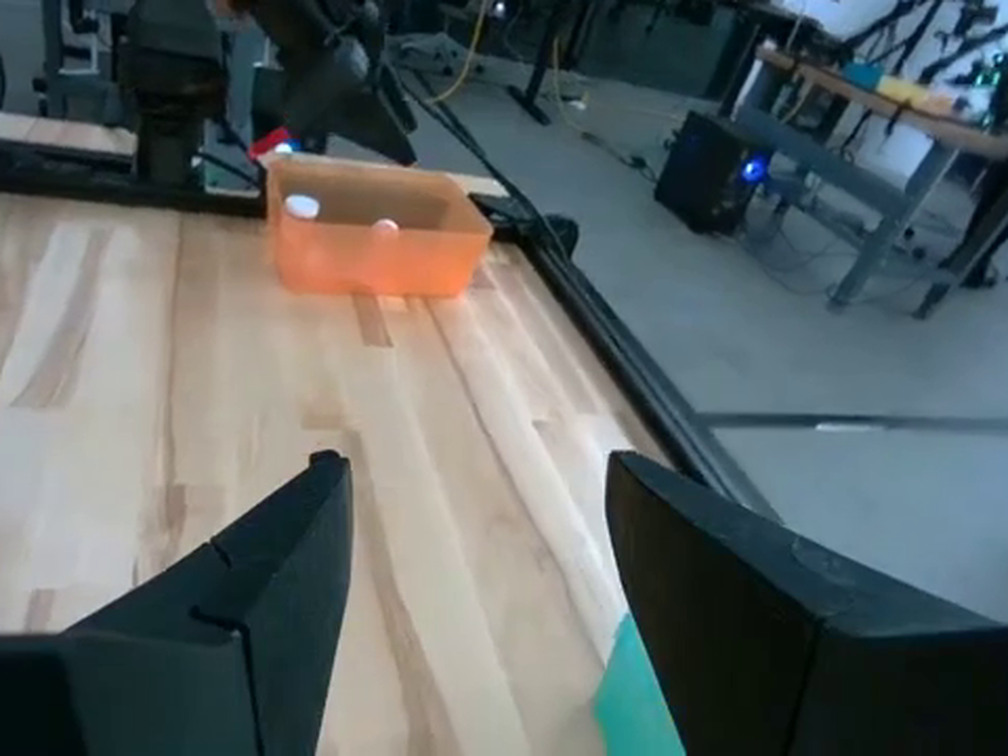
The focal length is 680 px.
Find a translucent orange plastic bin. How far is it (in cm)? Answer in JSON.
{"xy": [339, 259], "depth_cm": 57.0}
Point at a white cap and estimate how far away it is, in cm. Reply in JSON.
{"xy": [301, 206], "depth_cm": 56.4}
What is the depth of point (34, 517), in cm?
34.4
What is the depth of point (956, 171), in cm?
304.8
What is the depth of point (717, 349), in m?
2.471
